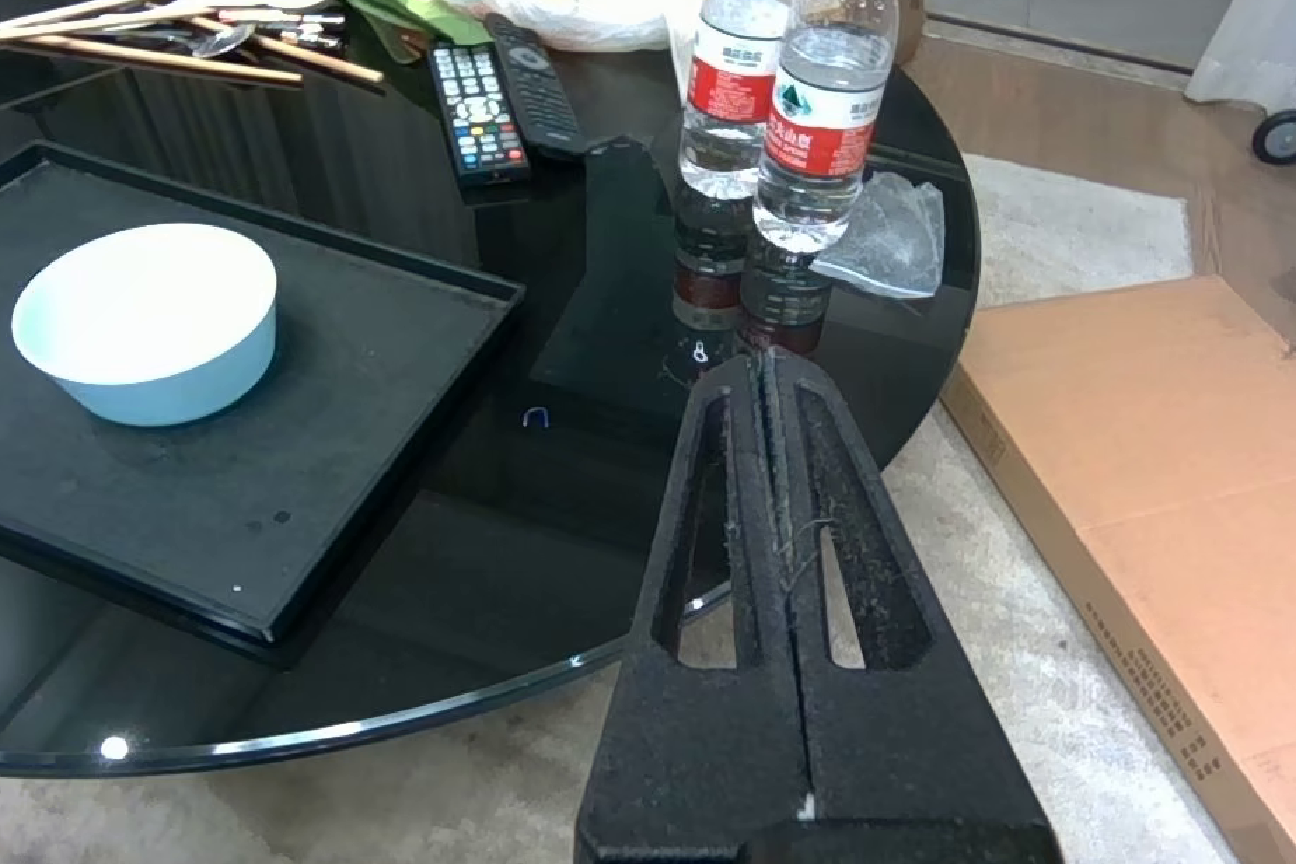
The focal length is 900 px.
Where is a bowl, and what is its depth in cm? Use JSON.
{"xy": [146, 308], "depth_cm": 49.1}
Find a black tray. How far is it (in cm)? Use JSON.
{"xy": [209, 511], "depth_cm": 42.0}
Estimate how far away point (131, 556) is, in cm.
40.1
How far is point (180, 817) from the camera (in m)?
0.738
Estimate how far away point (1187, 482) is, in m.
0.982
